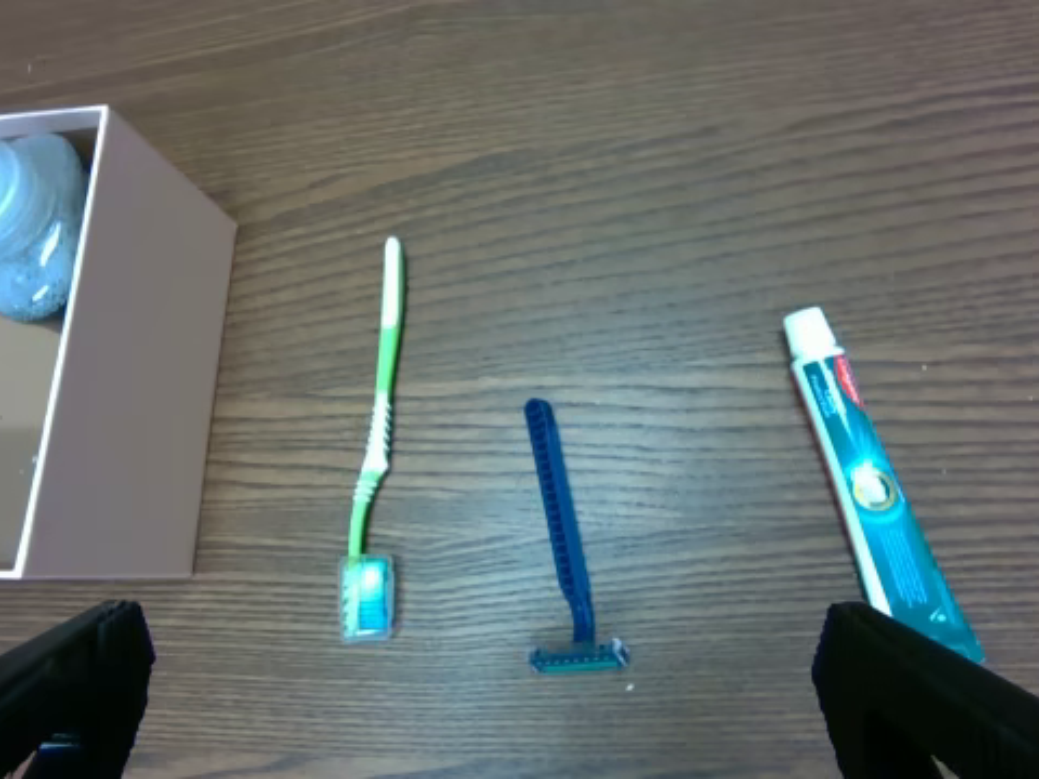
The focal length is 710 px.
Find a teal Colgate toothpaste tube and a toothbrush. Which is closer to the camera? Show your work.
Teal Colgate toothpaste tube: pixel (899, 572), depth ≈ 26.2 cm
Toothbrush: pixel (364, 570), depth ≈ 30.4 cm
Depths: 26.2 < 30.4
Answer: teal Colgate toothpaste tube
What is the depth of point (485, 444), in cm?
32.1
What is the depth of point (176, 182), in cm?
32.4
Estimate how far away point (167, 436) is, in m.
0.32
